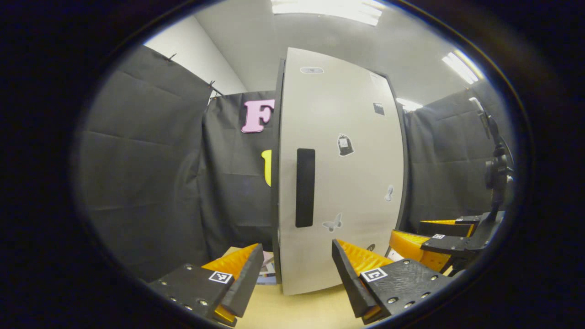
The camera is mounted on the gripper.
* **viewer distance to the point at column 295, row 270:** 323mm
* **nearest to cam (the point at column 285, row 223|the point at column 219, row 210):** the point at column 285, row 223
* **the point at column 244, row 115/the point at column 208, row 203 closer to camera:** the point at column 208, row 203
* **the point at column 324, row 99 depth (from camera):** 333mm
